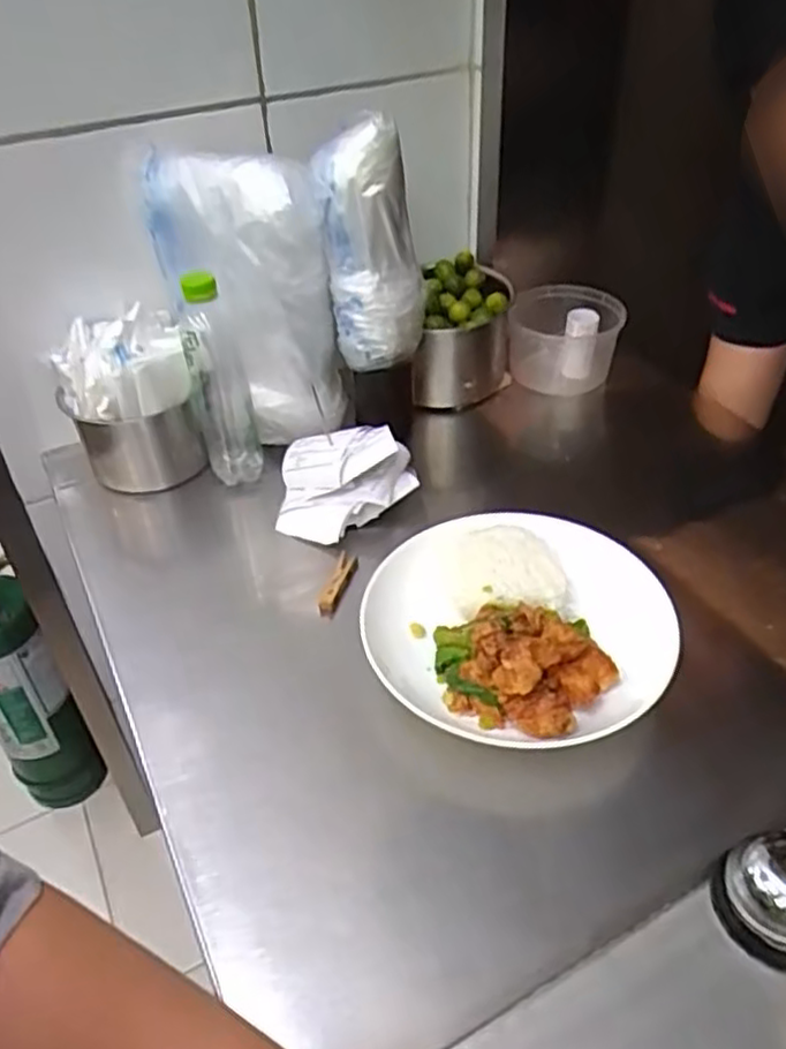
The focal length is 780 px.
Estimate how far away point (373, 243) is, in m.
0.774
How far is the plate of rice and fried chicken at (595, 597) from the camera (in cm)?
66.8
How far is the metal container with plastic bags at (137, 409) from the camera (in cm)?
85.2
